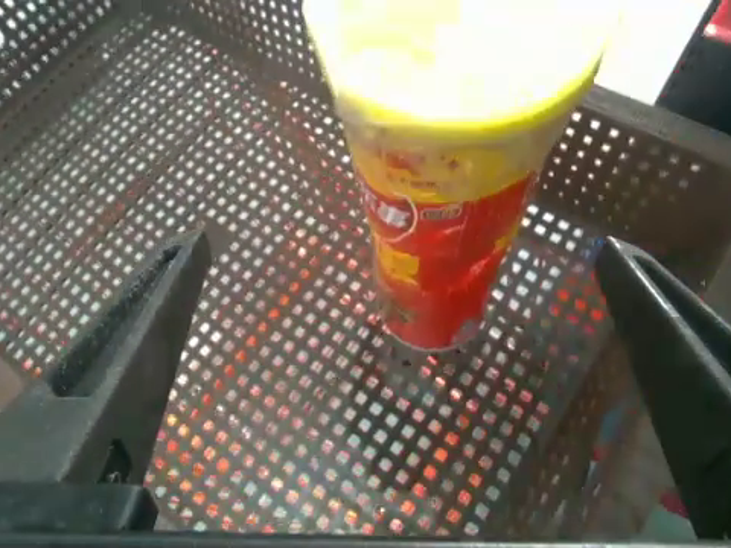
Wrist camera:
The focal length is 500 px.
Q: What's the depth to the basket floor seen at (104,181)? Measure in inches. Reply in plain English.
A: The photo places the basket floor seen at (104,181) at a depth of 14.7 inches.
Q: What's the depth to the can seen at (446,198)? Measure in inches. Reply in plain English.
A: The photo places the can seen at (446,198) at a depth of 5.9 inches.
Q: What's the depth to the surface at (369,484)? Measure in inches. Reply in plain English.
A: The photo places the surface at (369,484) at a depth of 11.2 inches.
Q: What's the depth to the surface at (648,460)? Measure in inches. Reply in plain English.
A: The photo places the surface at (648,460) at a depth of 8.1 inches.
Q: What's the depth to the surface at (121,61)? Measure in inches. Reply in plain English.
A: The photo places the surface at (121,61) at a depth of 16.0 inches.
